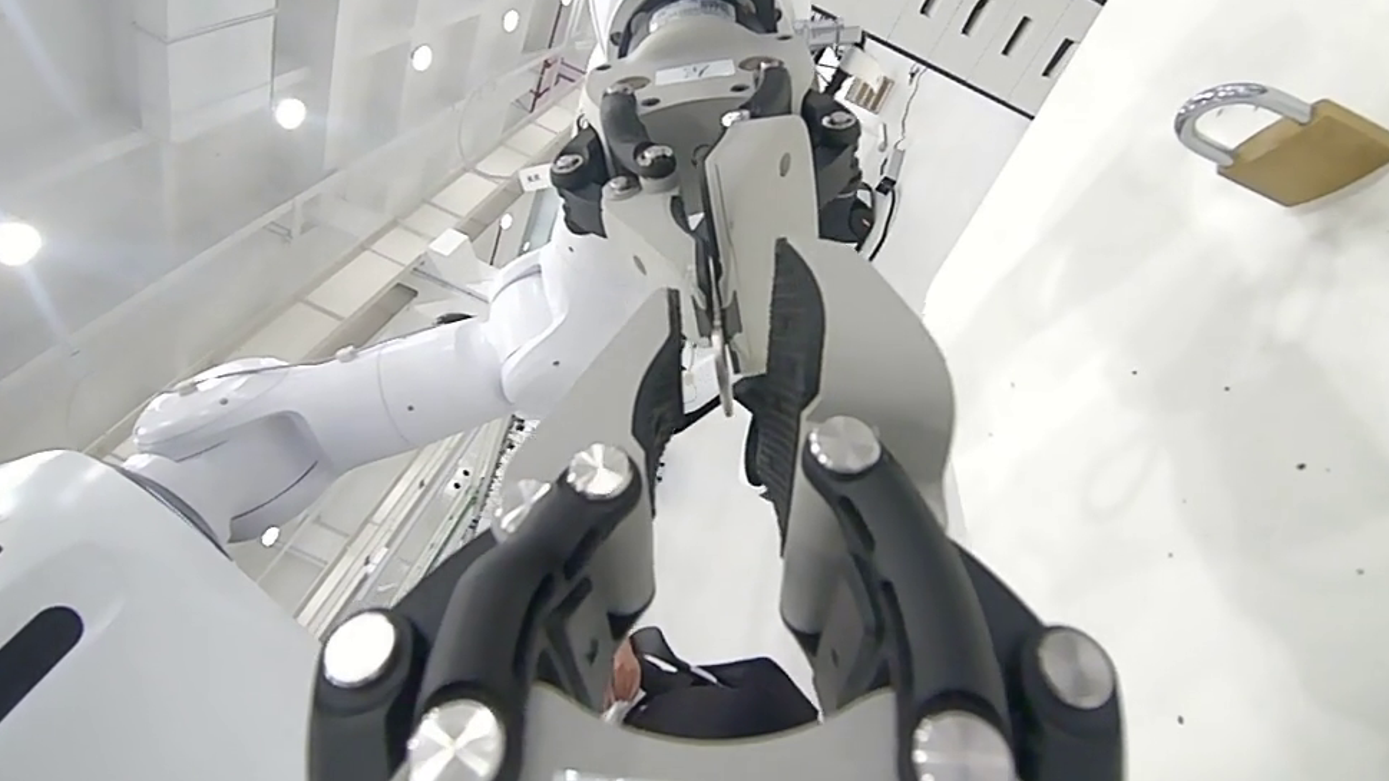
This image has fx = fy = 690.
From the viewpoint of this photo, the brass padlock located at (1320, 149) is 22.7 cm away.
The span of the brass padlock located at (1320, 149) along its longest direction is 6.3 cm.
